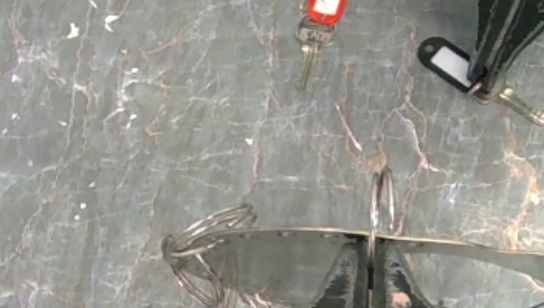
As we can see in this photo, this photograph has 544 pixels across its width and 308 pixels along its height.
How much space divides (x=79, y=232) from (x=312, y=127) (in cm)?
14.7

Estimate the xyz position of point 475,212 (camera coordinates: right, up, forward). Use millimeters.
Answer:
(115, -33, 366)

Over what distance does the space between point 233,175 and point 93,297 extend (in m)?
0.10

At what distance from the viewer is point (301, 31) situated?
1.393 ft

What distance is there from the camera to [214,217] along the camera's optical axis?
1.294ft

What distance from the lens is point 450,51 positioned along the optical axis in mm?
399

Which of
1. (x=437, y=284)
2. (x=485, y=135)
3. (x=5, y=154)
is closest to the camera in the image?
(x=437, y=284)

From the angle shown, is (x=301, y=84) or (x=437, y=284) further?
(x=301, y=84)

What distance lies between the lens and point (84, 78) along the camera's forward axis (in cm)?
44.2

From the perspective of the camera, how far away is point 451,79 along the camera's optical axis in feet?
1.29

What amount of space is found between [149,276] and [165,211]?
0.04 metres

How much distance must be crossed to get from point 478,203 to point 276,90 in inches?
5.49

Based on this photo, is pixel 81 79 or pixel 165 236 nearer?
pixel 165 236

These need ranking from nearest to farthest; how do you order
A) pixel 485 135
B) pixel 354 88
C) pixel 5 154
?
pixel 485 135, pixel 354 88, pixel 5 154

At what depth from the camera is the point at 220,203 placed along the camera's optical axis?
0.40 metres

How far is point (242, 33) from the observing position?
17.06 inches

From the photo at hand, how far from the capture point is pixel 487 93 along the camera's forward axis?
0.39 m

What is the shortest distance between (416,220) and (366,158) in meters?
0.05

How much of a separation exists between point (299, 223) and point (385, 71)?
0.350ft

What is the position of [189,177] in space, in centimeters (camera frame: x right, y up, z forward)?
(-4.6, -1.4, 40.6)

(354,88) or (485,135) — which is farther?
(354,88)

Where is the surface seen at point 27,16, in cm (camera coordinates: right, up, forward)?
(-15.6, 8.9, 46.6)

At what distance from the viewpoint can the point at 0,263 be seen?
40.9 cm
